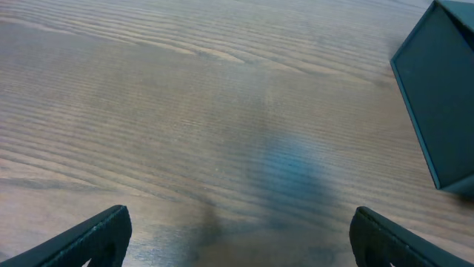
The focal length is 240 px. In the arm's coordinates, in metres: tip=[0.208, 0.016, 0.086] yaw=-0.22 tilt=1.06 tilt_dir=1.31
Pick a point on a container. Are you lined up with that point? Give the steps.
Container: pixel (444, 96)
Going straight down, the gripper lands at: (226, 256)
Error right in the image ≈ 0.198 m
Error up in the image ≈ 0.131 m
Image right, in the arm's axes = (cos(yaw), sin(yaw)) = (cos(-0.22), sin(-0.22)) = (0.976, -0.218)
Image up, in the arm's axes = (-sin(yaw), cos(yaw)) = (0.218, 0.976)
Move = error right × image right + error up × image up = 0.198 × (0.976, -0.218) + 0.131 × (0.218, 0.976) = (0.222, 0.085) m
Goal = tip + move = (0.208, 0.016) + (0.222, 0.085) = (0.430, 0.101) m
Length of the move = √(0.222² + 0.085²) = 0.238 m
Lined up (within 0.02 m)? 0.238 ≥ 0.02, so no
